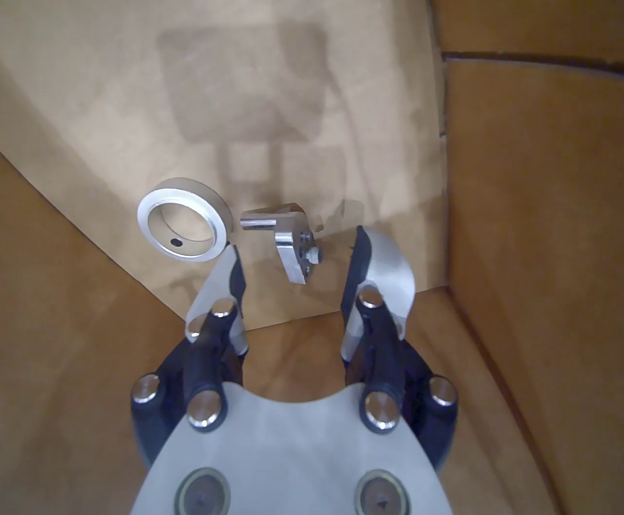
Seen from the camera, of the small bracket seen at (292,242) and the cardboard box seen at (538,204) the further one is the small bracket.
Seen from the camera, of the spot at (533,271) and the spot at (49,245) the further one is the spot at (49,245).
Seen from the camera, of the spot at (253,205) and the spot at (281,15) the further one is the spot at (253,205).
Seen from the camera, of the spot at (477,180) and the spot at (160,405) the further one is the spot at (477,180).
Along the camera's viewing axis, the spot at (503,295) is four inches out.
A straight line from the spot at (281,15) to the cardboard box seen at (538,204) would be four inches long.
